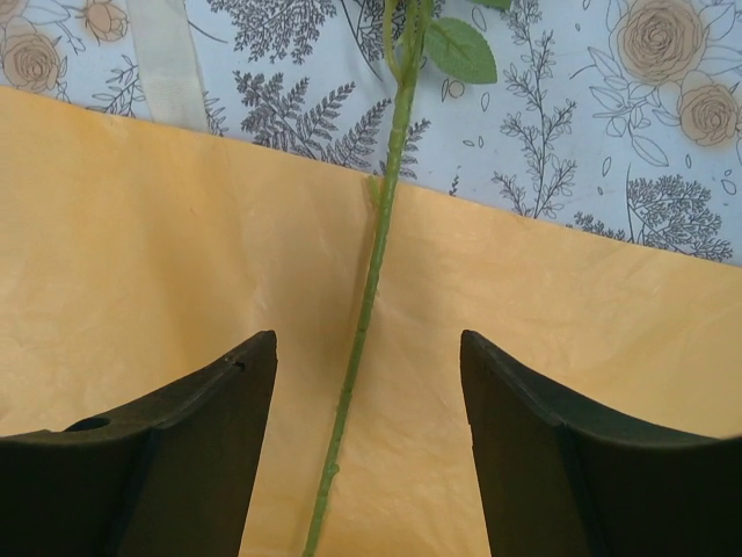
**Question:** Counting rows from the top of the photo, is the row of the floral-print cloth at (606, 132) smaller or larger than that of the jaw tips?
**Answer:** Smaller.

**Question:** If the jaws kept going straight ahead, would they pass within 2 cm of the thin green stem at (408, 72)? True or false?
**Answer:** False.

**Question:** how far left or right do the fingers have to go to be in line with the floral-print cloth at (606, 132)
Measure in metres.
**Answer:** 0.108 m right.

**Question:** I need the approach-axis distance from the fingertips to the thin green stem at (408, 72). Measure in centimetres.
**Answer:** 11.7 cm.

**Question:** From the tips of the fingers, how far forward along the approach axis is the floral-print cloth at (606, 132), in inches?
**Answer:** 4.1 in.

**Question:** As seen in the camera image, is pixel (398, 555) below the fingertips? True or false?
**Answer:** True.

